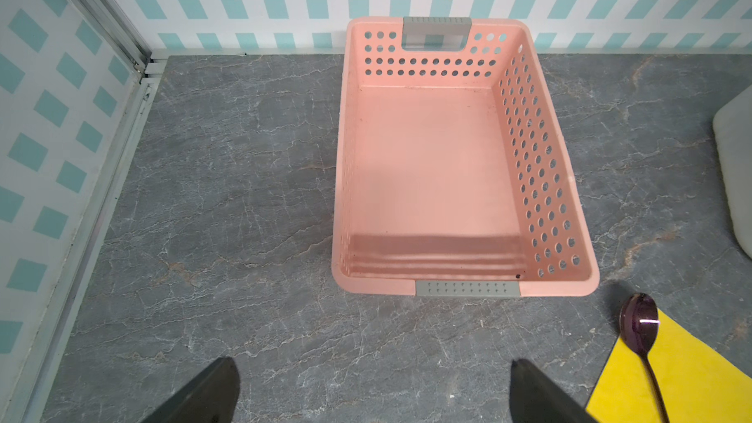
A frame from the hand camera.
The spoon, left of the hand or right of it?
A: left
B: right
B: right
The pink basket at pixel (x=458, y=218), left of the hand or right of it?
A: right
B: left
A: right
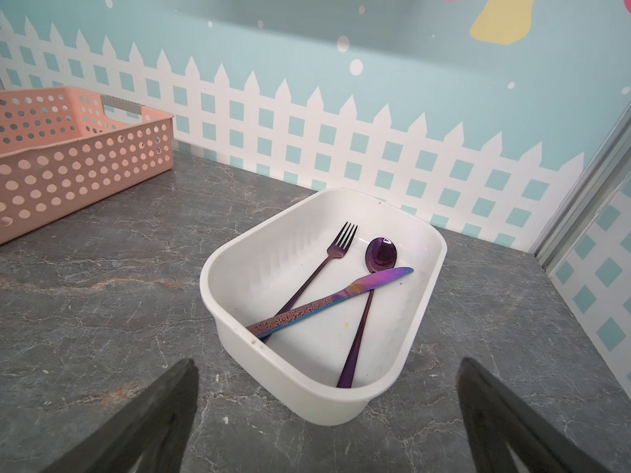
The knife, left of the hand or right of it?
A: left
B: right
B: right
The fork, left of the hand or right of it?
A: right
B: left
A: right
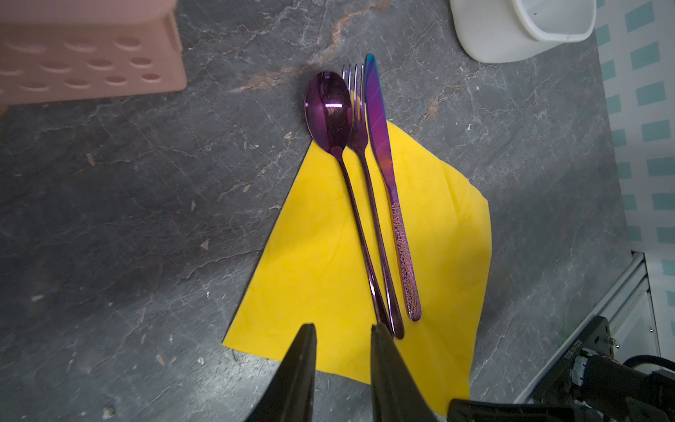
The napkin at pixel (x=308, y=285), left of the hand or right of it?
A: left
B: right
A: left
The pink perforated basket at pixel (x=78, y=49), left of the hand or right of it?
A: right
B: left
B: left
